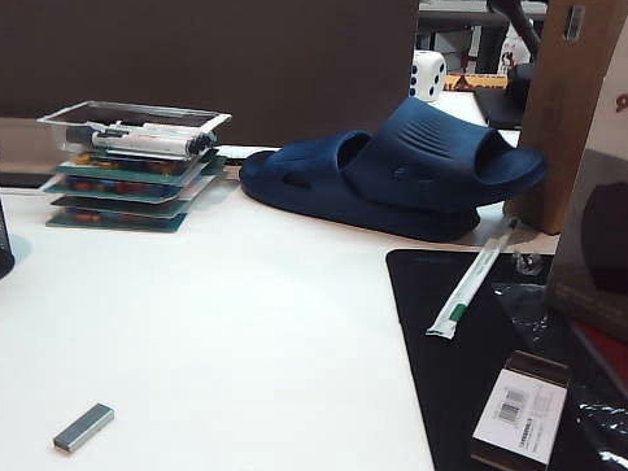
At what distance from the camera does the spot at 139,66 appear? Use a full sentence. The camera is separated from the spot at 139,66 by 72.8 centimetres.
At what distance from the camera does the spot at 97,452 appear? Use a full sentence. The camera is separated from the spot at 97,452 by 31.3 centimetres.
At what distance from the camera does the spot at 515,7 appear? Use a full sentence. The camera is separated from the spot at 515,7 by 65.9 centimetres.
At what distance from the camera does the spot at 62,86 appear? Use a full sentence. The camera is separated from the spot at 62,86 by 73.8 centimetres.
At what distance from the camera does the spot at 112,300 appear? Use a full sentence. The camera is separated from the spot at 112,300 by 45.7 centimetres.
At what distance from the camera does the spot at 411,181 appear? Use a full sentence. The camera is separated from the spot at 411,181 by 55.9 centimetres.
